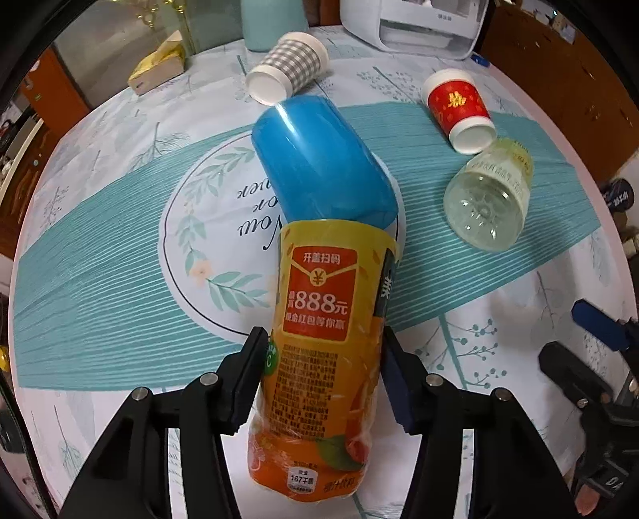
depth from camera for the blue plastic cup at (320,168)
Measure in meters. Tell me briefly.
The range from the camera to the blue plastic cup at (320,168) is 0.128 meters.
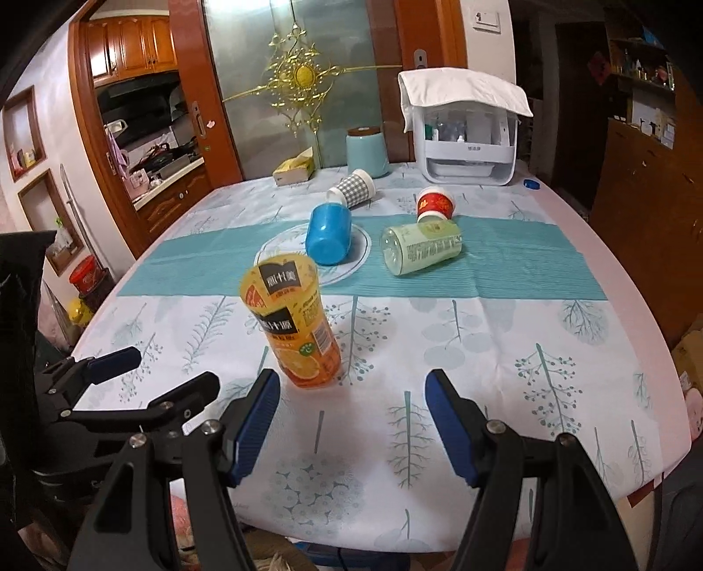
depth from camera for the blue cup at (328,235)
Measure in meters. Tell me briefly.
The range from the camera to the blue cup at (328,235) is 0.377 meters.
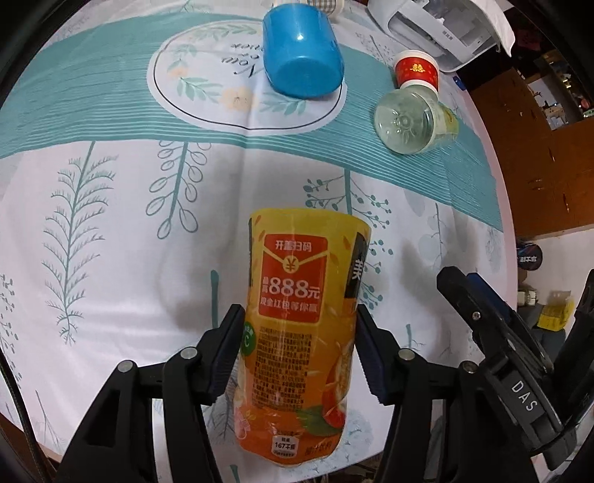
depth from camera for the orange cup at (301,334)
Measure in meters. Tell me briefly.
The range from the camera to the orange cup at (301,334) is 0.085 meters.
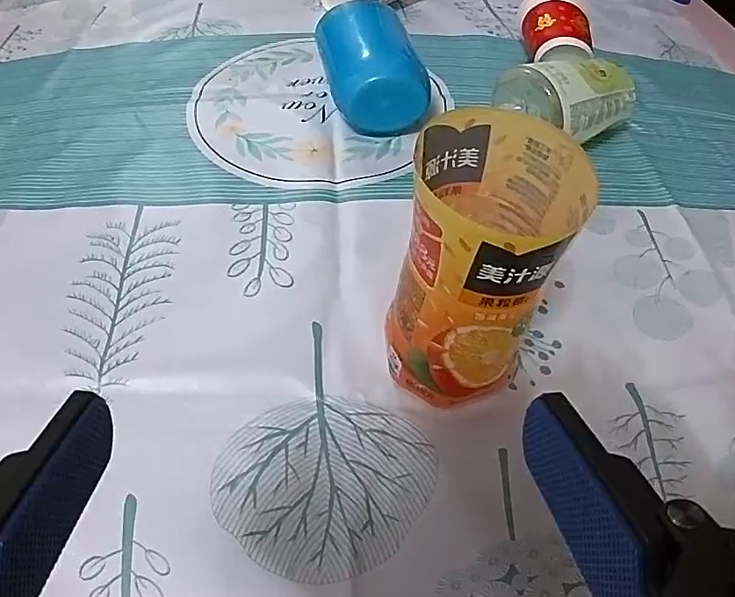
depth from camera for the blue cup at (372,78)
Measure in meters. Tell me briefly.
The range from the camera to the blue cup at (372,78) is 0.328 meters.
